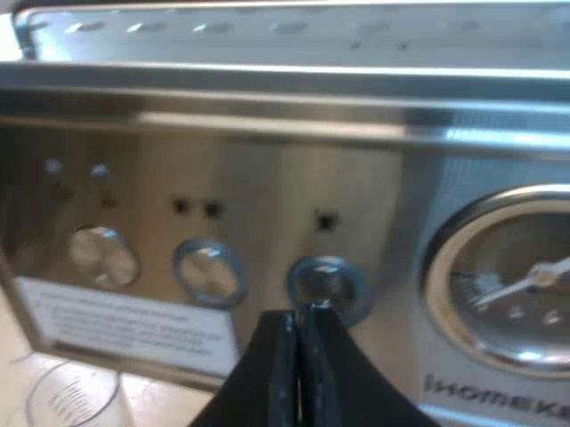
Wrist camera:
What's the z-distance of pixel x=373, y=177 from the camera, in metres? Approx. 0.105 m
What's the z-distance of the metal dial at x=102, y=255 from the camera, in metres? Approx. 0.143 m
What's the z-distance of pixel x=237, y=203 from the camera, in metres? Approx. 0.119 m
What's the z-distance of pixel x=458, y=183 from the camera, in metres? Approx. 0.101 m
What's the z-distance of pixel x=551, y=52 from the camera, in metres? Approx. 0.094 m
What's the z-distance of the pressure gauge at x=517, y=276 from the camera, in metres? Approx. 0.110 m
